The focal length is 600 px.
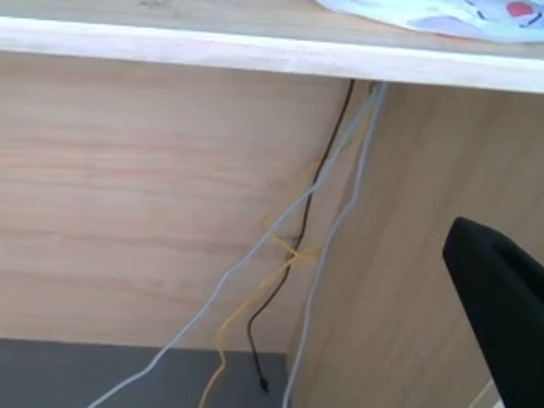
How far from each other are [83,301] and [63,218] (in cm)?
23.9

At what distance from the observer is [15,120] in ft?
2.71

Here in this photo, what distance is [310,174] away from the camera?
954 millimetres

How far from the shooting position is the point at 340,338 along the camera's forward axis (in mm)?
991

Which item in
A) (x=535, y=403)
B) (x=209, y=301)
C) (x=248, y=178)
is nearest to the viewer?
(x=535, y=403)

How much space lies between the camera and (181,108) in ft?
2.76

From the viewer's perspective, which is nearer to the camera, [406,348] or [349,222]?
[406,348]

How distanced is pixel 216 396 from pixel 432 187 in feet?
2.35

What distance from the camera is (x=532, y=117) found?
580 mm

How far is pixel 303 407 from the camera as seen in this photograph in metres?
1.16

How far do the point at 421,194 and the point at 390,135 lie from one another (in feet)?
0.41

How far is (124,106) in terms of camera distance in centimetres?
82.9

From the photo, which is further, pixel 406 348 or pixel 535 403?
pixel 406 348

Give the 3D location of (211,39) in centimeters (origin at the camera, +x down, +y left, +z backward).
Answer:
(-9.3, 3.6, -34.5)

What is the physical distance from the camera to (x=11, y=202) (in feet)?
3.08

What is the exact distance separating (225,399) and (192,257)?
0.36 meters

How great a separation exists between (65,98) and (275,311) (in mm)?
618

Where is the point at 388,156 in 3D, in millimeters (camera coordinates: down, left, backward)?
(-63, -152, -856)

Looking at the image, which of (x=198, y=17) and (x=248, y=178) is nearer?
(x=198, y=17)

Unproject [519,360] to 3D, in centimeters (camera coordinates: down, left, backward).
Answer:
(2.8, -4.3, -11.2)

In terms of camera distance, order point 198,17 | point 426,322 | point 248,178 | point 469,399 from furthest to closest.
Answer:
point 248,178 > point 426,322 > point 469,399 > point 198,17

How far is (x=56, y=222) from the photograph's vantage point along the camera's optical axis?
3.216 feet

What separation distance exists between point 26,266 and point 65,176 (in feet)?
0.84
